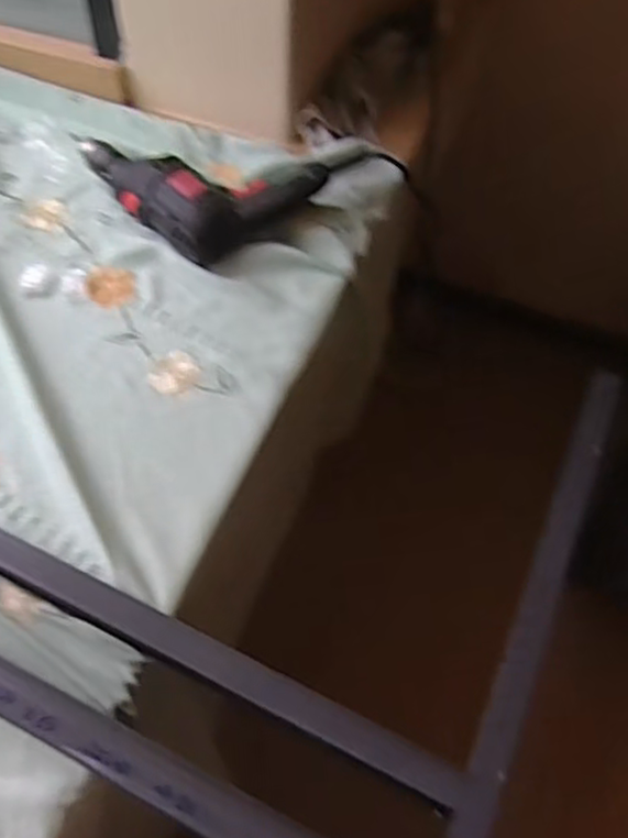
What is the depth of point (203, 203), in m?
0.906
